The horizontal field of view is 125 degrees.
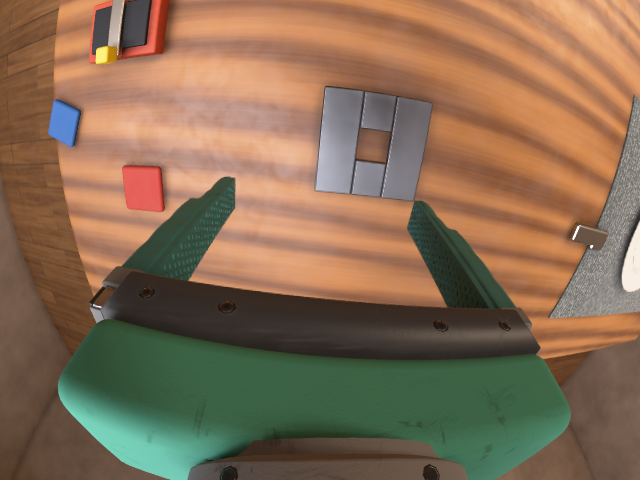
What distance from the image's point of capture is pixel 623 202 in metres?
0.31

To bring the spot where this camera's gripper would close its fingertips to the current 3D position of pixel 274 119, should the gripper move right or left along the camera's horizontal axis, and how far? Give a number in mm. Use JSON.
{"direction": "left", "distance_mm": 51}

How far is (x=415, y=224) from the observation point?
0.20 m

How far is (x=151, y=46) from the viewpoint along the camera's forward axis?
221 millimetres

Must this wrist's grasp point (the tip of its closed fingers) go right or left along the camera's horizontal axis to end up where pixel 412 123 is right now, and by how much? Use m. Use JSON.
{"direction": "right", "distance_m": 0.094}

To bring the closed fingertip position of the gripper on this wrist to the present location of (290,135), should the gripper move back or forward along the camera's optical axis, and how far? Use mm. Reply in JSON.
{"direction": "forward", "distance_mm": 88}

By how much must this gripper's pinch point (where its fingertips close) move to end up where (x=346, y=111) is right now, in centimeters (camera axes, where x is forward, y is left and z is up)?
(6.8, -2.4, 10.3)

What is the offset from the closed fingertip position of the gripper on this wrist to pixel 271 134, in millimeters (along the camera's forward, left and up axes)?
(88, 55, 86)

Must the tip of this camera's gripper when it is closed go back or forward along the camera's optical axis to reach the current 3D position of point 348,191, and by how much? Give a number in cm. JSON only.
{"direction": "forward", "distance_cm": 11.0}

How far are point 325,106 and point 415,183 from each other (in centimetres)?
12.9

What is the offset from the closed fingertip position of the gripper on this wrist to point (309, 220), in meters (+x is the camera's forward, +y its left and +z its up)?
(0.136, 0.015, -0.004)

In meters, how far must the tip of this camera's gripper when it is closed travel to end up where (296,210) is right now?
0.13

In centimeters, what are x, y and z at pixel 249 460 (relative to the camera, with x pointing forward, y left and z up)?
(3.6, 1.1, -3.4)

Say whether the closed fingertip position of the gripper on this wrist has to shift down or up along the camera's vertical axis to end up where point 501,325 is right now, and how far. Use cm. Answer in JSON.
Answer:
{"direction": "down", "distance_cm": 5.3}

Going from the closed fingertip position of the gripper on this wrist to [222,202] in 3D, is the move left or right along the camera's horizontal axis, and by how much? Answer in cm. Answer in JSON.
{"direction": "left", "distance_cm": 6.3}

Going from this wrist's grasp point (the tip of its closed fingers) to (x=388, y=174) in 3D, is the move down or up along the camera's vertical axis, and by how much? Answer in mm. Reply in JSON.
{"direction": "up", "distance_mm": 45}

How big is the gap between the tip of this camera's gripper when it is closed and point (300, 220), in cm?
13.9

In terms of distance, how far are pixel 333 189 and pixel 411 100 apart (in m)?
0.13

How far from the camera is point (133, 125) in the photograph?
28.2cm

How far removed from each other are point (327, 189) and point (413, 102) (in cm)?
13.3
